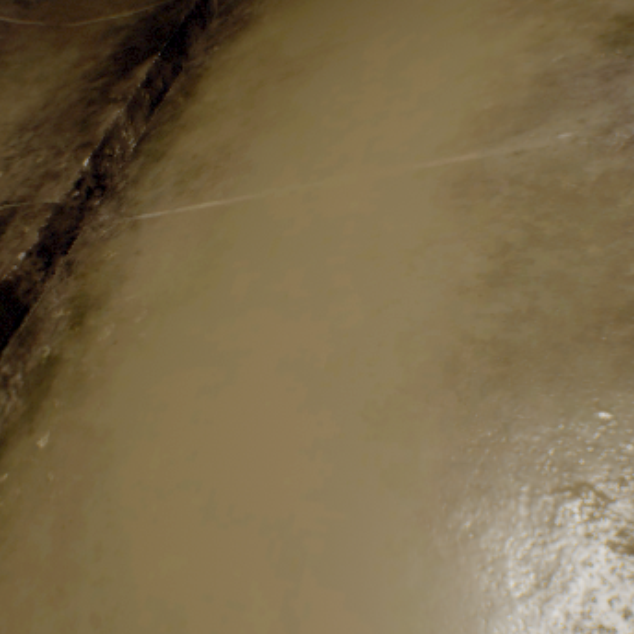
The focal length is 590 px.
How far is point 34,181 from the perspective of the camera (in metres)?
1.74

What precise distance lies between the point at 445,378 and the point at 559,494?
218 mm

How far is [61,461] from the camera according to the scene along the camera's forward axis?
3.78ft

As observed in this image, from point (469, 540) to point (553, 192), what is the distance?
1.99 ft

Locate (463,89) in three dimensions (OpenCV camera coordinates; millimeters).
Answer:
(331, -530, 1348)

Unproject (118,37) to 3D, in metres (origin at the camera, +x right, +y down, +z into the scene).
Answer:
(-0.84, -1.18, 2.29)

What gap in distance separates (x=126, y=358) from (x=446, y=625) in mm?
804

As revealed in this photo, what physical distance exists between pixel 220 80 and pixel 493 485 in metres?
1.63

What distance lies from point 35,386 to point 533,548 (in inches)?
42.2

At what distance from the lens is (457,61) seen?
142 cm

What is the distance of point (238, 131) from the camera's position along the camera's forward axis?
65.6 inches

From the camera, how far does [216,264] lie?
4.36 feet

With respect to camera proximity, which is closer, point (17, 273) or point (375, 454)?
point (375, 454)

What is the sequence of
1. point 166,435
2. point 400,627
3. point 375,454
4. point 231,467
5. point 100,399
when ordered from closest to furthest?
point 400,627
point 375,454
point 231,467
point 166,435
point 100,399

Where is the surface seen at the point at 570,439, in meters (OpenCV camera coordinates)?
(0.32, 0.15, 0.82)

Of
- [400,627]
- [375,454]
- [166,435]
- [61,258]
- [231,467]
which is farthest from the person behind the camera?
[61,258]

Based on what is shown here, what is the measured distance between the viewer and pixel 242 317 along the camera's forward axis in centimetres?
119

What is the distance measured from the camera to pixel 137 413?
3.77 ft

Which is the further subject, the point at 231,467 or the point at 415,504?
the point at 231,467

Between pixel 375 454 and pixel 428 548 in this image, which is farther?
pixel 375 454

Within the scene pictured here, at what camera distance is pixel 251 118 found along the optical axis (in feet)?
5.52

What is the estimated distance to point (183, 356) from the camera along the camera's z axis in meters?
1.19

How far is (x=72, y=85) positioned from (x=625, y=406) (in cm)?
215
